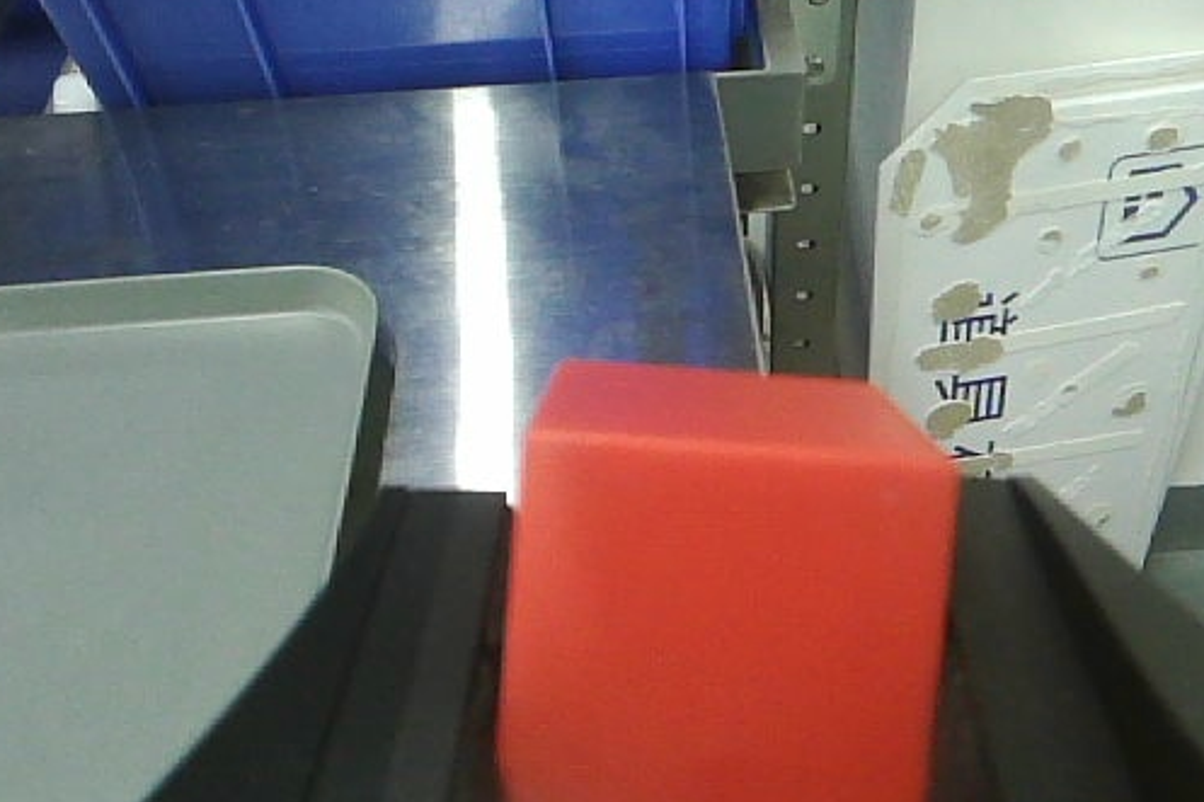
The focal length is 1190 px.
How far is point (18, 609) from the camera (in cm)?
37.1
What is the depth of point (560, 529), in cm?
8.8
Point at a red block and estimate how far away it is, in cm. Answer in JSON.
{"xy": [735, 534], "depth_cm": 8.9}
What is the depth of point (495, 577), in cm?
9.6
